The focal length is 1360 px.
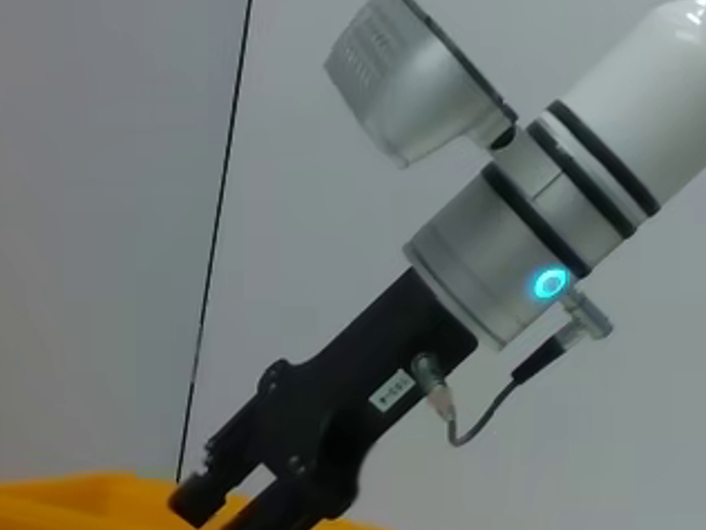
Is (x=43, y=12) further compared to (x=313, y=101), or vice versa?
(x=313, y=101)

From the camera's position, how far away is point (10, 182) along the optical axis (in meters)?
0.78

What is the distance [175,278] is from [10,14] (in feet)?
0.84

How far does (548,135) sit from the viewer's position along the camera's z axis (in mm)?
540

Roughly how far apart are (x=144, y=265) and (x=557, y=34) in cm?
32.4

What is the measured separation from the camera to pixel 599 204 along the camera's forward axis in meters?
0.53

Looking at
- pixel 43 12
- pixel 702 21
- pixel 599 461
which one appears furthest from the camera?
pixel 599 461

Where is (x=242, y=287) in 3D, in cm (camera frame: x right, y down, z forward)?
(-8.2, 1.7, 100.5)

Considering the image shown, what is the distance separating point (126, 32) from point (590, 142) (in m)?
0.43

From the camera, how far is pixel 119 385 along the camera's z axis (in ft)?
3.01

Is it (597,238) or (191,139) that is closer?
(597,238)

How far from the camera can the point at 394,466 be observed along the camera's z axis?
0.96 meters

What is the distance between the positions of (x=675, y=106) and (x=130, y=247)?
18.44 inches

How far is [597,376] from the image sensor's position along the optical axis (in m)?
0.92

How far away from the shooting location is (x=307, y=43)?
39.58 inches

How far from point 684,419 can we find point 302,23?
1.291 feet

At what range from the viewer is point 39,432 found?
0.84 meters

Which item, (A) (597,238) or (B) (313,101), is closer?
(A) (597,238)

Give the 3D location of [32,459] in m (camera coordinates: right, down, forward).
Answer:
(-0.197, 0.120, 0.831)

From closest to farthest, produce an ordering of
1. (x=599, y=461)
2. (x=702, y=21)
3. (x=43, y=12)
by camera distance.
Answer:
(x=702, y=21)
(x=43, y=12)
(x=599, y=461)

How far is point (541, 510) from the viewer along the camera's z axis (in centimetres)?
92.8

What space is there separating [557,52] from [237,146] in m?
0.24

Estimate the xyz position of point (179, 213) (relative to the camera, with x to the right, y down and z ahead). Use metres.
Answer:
(-0.123, -0.036, 0.965)
